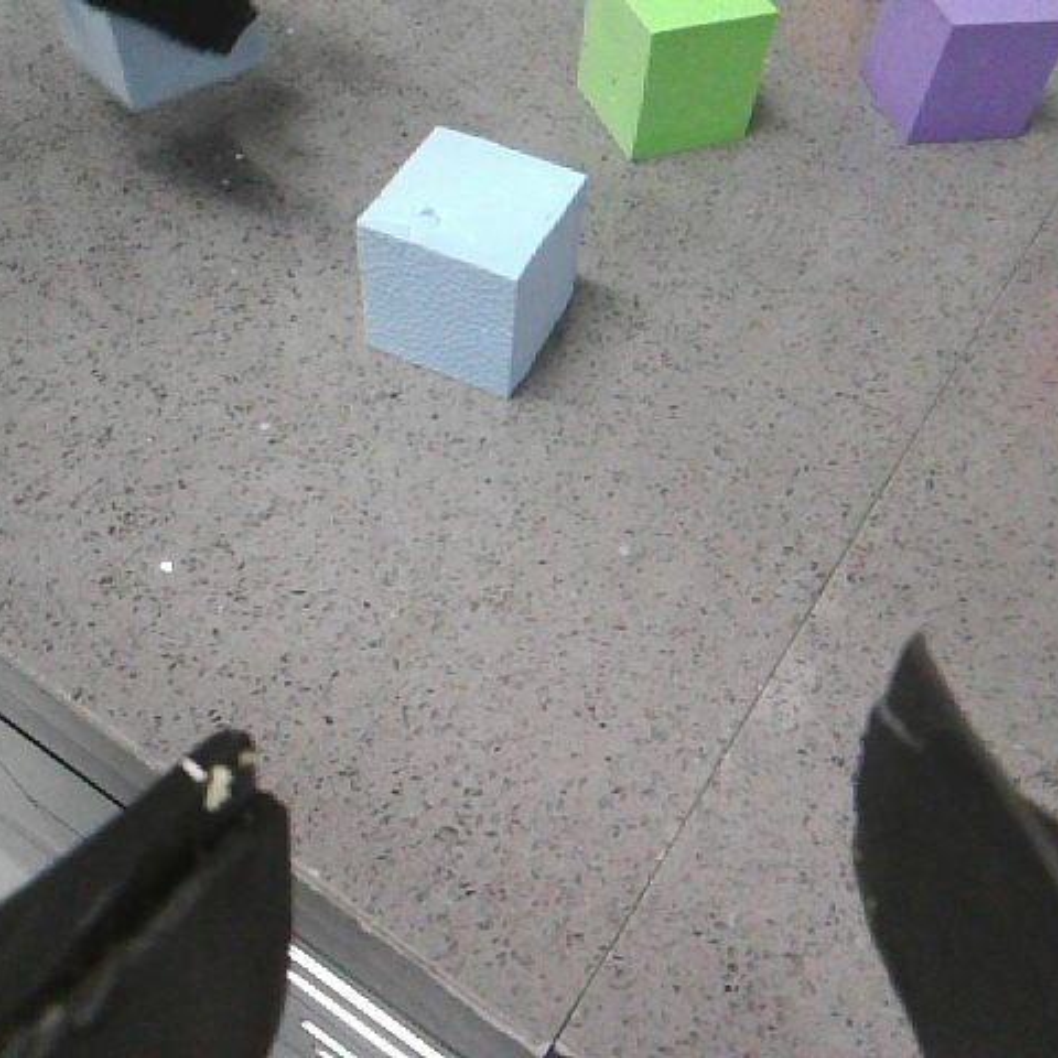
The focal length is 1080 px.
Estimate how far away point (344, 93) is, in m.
0.50
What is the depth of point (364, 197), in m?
0.46
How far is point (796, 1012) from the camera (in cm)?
28.5
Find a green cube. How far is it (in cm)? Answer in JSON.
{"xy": [668, 67], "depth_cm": 45.6}
